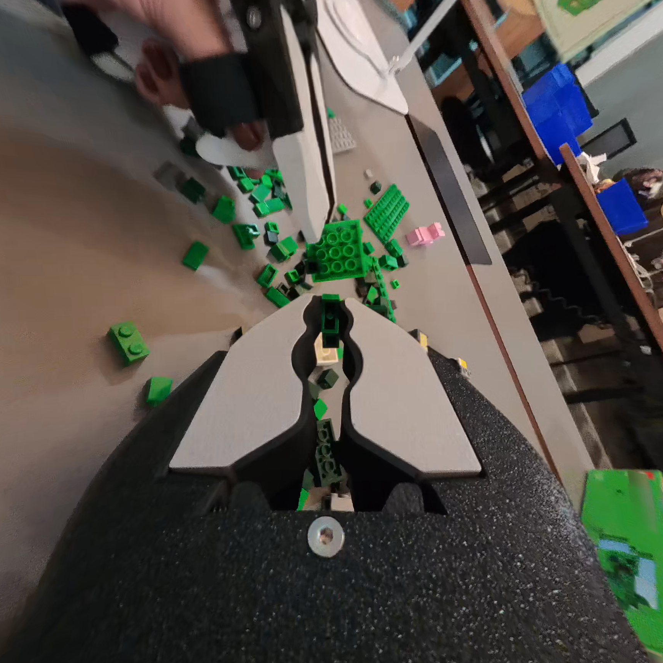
What is the Euclidean distance between the spot at (428, 608) and the spot at (354, 117)? Measure in millimeters. Tell me briefly.
Answer:
roughly 408 millimeters
What is the Euclidean distance between the spot at (550, 288) and the spot at (370, 634)? Measure in millimeters. Tell me briefly.
Answer:
roughly 1742 millimeters
What is the Euclidean distance between the spot at (420, 309) and the spot at (274, 347)? Measure in millimeters. Tell me briefly.
Answer:
roughly 231 millimeters
Give me the difference in range between the spot at (420, 309) and the spot at (428, 608), the first being farther. Measure in millimeters. Tell me briefly.
Answer:
Around 257 millimeters, I think.
Please report the distance between the lens and the spot at (418, 434). Measure in millimeters. Answer in a sentence.
Answer:
The depth is 71 millimeters.
Along the viewing direction, how far away is the spot at (354, 117)? Measure in millimeters. Answer in a sentence.
Answer:
Its depth is about 341 millimeters.
